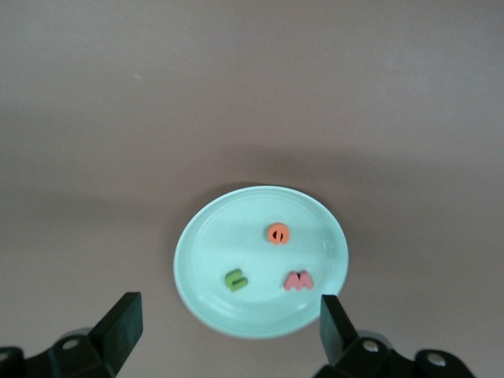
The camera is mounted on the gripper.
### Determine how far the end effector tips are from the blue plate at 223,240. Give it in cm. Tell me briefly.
It's 19.2 cm.

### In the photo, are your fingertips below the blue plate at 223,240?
Yes.

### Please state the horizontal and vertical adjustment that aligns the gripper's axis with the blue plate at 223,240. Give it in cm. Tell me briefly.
Shift 2.3 cm to the left and 2.1 cm down.

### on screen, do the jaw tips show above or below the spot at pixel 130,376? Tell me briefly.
The jaw tips appear above the spot at pixel 130,376 in the 2D image.

